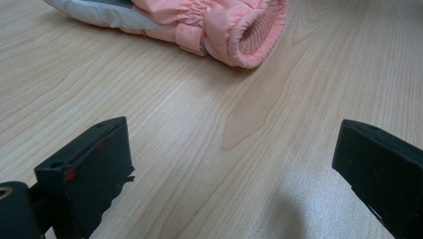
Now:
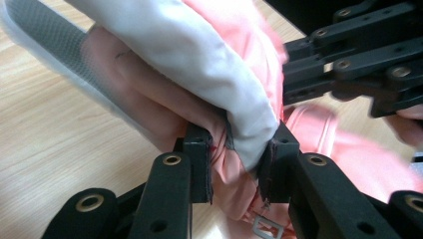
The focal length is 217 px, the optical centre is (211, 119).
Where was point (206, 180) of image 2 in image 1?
on the gripper
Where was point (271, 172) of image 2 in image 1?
moved
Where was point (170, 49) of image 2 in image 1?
out of view
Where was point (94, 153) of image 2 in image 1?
out of view
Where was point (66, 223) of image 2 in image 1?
on the gripper
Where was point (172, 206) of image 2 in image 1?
on the gripper
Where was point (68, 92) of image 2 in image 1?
out of view
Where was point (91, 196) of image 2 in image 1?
on the gripper
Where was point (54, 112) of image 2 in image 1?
out of view
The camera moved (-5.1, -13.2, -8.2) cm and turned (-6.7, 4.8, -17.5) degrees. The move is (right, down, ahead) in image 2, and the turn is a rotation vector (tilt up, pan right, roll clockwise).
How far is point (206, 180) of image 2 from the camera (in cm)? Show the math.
Match in image 1: it moves with the camera, so can't triangulate
Depth by eye ≈ 8.3 cm
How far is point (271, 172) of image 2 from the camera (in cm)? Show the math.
Match in image 1: it moved, so can't triangulate
Depth by eye ≈ 8.2 cm
